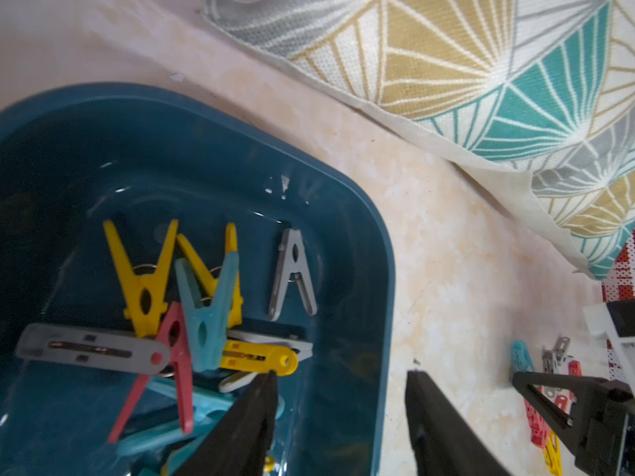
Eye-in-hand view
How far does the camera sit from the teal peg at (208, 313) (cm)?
Roughly 14.0 centimeters.
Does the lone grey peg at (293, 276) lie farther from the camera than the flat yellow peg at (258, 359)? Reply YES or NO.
YES
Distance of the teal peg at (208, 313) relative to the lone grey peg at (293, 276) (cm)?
They're about 6.0 centimeters apart.
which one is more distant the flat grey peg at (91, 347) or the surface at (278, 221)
My answer is the surface at (278, 221).
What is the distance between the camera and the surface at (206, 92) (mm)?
The surface at (206, 92) sits about 177 millimeters away.
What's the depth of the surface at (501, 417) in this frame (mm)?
That's 289 millimeters.
